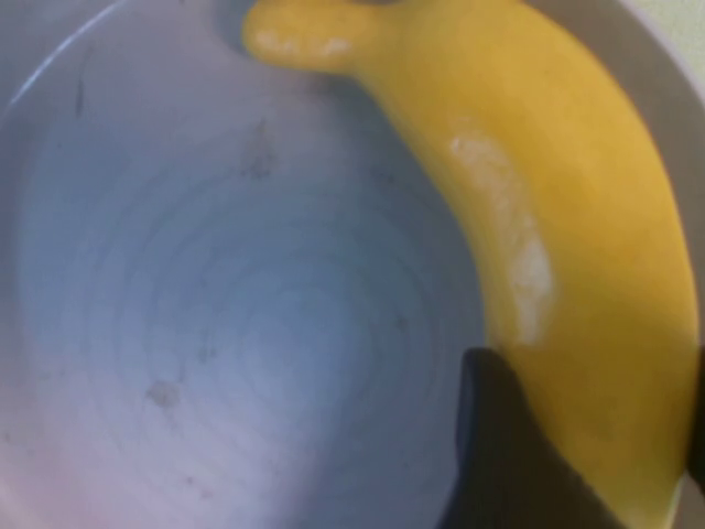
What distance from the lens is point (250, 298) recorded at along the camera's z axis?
0.155 m

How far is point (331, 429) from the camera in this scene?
6.34 inches

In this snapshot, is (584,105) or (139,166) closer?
(584,105)

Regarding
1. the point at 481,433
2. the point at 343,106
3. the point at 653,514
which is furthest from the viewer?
the point at 343,106

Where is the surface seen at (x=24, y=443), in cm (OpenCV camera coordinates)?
(-7.8, 4.0, 16.2)

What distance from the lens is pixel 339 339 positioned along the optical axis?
15.7cm

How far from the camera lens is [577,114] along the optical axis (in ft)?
0.375

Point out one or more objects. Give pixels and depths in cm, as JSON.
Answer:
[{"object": "banana", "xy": [551, 200], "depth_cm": 11.6}, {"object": "plate", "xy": [220, 331], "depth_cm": 15.7}]

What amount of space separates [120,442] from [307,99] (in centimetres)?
9.3

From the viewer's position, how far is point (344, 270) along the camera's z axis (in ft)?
0.503

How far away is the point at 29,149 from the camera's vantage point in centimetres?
14.9

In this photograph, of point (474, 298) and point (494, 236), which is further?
point (474, 298)

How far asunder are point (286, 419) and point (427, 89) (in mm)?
84

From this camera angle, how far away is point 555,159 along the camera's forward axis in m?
0.115

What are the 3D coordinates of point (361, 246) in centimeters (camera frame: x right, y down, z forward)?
(0.3, -0.7, 15.2)

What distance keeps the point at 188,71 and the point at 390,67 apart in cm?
4.8

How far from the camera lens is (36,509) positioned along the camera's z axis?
165 millimetres

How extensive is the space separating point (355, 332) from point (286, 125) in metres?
0.050
